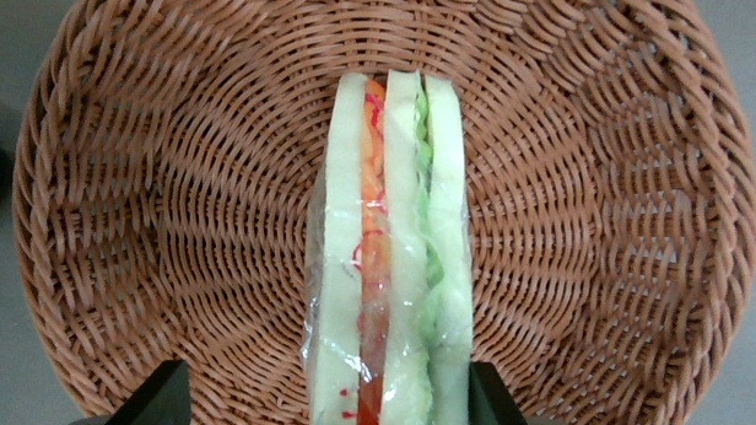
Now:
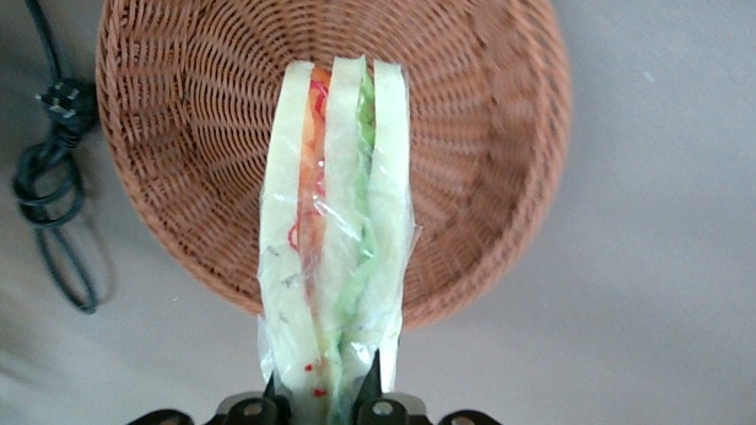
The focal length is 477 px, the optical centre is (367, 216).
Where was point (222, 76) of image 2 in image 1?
[221, 166]
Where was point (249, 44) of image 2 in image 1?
[274, 128]
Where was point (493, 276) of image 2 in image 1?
out of view
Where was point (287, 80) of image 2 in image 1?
moved
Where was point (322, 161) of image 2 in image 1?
moved
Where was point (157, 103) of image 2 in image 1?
[111, 195]
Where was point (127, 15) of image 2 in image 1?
[91, 62]
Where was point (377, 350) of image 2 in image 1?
moved
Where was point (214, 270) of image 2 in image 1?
out of view
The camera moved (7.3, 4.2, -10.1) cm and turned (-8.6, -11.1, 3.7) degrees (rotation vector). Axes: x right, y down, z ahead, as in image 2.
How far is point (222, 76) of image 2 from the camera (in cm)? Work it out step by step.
Same point in image 1: (221, 166)
Lens distortion: small
Corrected for the turn = (221, 166) rotated by (8.6, 11.1, -3.7) degrees = (310, 102)
Shift in x = 310 - 222 = 88 px
Pixels from centre = 310 - 367 = -57 px
Depth = (focal length * move right - pixels from centre * move ahead) / shift = (477 * 7.3 - (-57) * (-10.1)) / 88 = (3482.1 - 575.7) / 88 = 2906.4 / 88 = 33.0 cm
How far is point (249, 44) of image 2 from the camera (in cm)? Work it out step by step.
Same point in image 1: (274, 128)
Lens distortion: small
Corrected for the turn = (274, 128) rotated by (8.6, 11.1, -3.7) degrees = (358, 57)
Shift in x = 358 - 249 = 109 px
Pixels from centre = 358 - 367 = -9 px
Depth = (focal length * move right - pixels from centre * move ahead) / shift = (477 * 7.3 - (-9) * (-10.1)) / 109 = (3482.1 - 90.9) / 109 = 3391.2 / 109 = 31.1 cm
